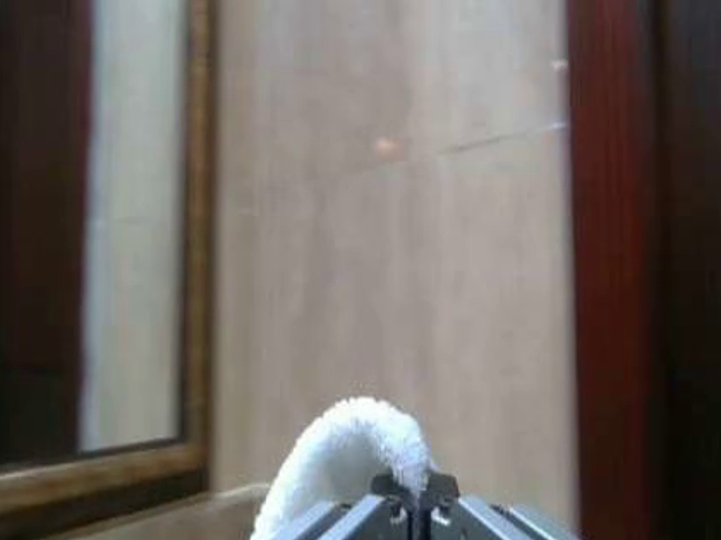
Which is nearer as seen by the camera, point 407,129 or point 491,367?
point 491,367

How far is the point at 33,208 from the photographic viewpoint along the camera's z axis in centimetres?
117.7

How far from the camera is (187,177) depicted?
2.073ft

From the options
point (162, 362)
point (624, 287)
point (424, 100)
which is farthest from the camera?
point (162, 362)

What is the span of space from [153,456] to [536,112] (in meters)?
0.468

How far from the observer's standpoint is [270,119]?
0.749 meters

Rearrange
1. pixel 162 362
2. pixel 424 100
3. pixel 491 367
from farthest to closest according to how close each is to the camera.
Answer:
pixel 162 362, pixel 424 100, pixel 491 367

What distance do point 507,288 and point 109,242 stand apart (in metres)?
0.659

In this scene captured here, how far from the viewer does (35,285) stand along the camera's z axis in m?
1.136

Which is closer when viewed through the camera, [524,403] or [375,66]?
[524,403]

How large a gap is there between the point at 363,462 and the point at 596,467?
34.6 cm

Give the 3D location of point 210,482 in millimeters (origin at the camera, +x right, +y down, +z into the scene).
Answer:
(-169, 181, 625)

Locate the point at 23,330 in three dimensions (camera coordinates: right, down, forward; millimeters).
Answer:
(-683, 93, 1148)

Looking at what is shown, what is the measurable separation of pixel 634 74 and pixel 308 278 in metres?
0.392

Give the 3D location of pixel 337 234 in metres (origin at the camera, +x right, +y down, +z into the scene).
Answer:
(-0.027, -0.032, 0.672)

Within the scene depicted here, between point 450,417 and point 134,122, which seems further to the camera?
point 134,122

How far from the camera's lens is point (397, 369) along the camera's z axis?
60.8 centimetres

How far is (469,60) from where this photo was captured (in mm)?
601

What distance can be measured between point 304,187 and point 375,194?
0.105 meters

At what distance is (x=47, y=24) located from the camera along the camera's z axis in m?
1.131

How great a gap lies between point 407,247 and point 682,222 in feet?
0.917

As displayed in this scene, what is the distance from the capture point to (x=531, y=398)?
522 mm

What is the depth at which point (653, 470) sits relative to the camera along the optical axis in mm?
478
